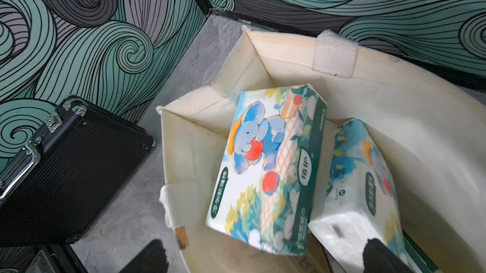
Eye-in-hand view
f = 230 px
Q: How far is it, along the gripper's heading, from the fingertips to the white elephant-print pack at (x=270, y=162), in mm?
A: 104 millimetres
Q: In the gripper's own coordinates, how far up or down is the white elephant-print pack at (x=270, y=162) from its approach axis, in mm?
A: down 34 millimetres
